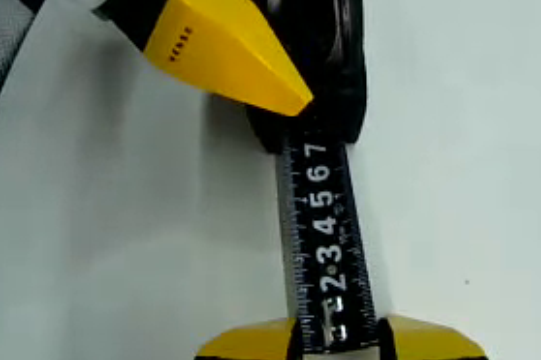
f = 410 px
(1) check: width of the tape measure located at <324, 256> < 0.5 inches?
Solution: No
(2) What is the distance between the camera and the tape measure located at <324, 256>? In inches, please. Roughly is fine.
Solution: ~5 inches
